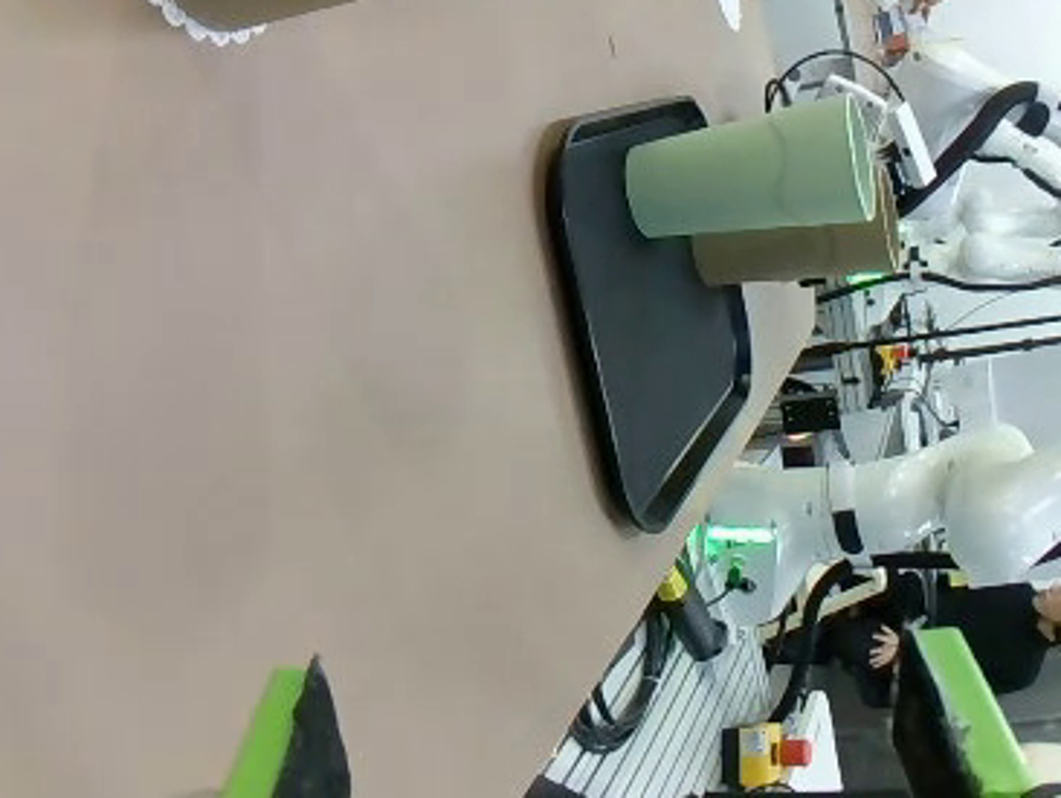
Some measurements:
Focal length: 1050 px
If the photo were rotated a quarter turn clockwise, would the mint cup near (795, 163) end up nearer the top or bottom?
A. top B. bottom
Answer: B.
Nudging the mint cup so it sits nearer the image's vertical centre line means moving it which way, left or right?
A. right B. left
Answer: B.
